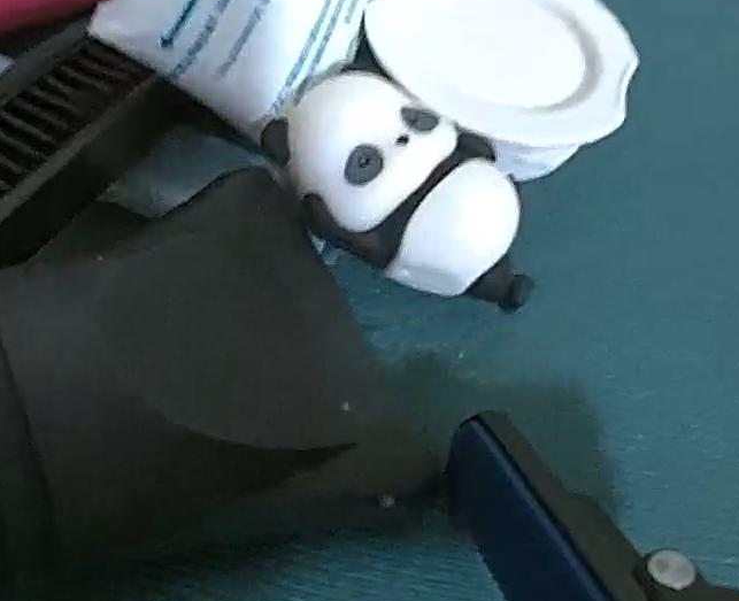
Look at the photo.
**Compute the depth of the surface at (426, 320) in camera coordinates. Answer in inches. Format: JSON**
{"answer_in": 5.6}

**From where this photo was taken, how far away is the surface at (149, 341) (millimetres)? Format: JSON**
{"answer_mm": 93}

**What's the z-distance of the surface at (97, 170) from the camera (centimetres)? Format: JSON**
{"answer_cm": 11.8}

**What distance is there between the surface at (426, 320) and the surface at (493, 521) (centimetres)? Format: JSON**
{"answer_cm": 4.8}

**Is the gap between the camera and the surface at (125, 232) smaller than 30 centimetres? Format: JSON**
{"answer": true}

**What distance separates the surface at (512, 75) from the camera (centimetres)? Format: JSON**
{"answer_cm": 15.3}

